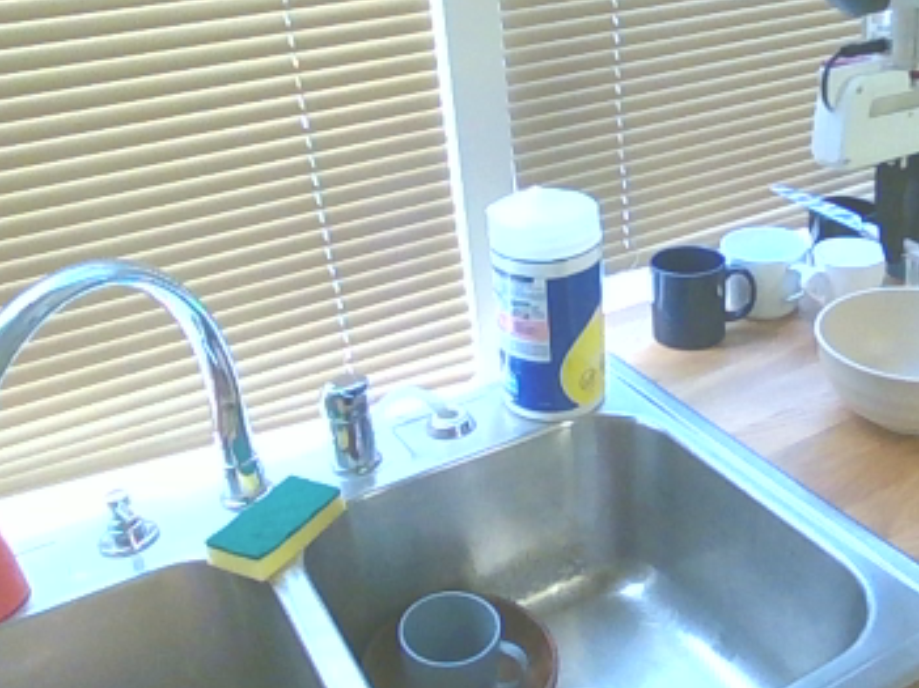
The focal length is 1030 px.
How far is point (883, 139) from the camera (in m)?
0.833
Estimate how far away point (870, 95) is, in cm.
81.2
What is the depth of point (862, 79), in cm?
80.3
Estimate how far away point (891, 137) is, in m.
0.837
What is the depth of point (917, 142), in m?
0.856
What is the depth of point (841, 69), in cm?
80.7
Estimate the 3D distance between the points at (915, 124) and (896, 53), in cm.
6.6
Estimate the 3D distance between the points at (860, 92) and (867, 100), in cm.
1.5
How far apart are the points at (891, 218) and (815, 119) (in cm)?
12.8
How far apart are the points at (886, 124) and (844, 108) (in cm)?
5.1
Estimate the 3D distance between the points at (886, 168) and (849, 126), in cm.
8.1
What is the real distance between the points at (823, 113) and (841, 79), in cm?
3.0
